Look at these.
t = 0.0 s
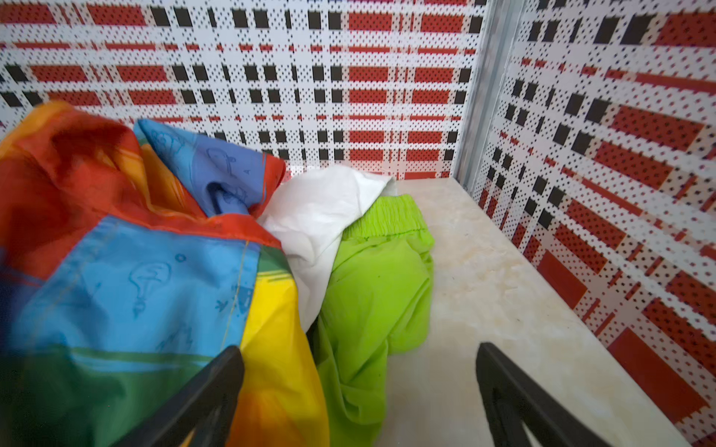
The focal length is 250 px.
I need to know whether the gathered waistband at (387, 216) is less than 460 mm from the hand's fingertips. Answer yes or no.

Yes.

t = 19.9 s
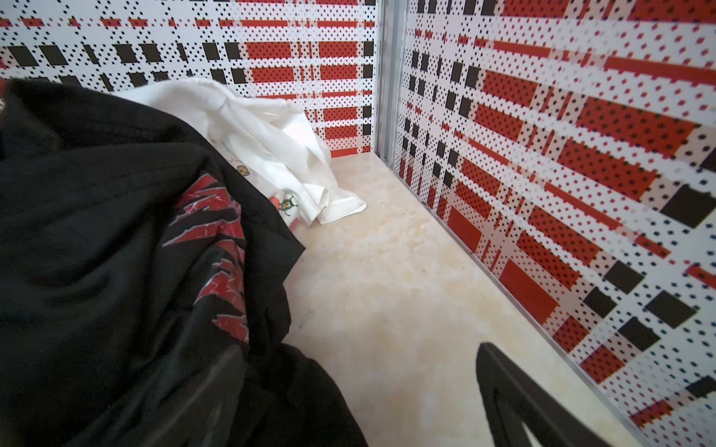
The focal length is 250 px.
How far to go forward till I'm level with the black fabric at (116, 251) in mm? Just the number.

20

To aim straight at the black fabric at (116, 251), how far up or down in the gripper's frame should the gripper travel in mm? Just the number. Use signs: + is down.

-33

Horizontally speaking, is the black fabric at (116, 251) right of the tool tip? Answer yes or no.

No.

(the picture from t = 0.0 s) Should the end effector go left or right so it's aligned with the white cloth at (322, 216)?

left

